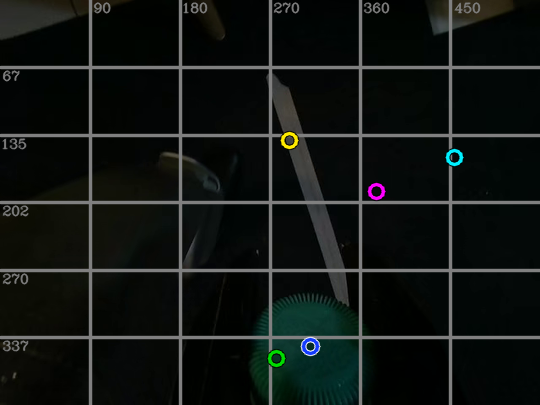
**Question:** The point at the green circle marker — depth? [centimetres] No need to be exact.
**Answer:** 7 centimetres.

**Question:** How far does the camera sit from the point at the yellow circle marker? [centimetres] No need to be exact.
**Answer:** 58 centimetres.

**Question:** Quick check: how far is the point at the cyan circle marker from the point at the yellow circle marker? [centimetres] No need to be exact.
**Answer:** 28 centimetres.

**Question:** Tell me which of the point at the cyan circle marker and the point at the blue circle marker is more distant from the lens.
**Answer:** The point at the cyan circle marker.

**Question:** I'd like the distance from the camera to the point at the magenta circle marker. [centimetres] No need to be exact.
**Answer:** 58 centimetres.

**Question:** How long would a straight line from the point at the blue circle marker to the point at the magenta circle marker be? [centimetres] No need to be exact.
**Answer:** 54 centimetres.

